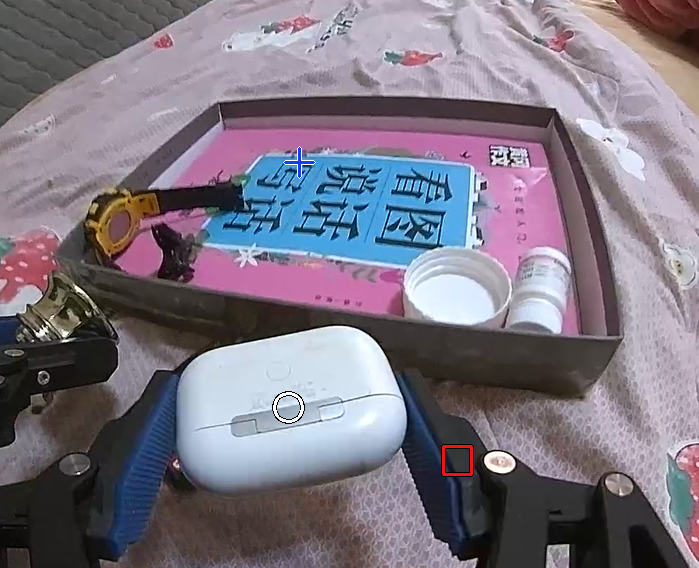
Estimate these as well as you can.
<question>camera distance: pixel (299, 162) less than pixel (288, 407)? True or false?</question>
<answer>false</answer>
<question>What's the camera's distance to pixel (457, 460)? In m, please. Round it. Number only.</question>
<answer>0.08</answer>
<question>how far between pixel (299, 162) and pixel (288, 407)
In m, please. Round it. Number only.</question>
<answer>0.25</answer>
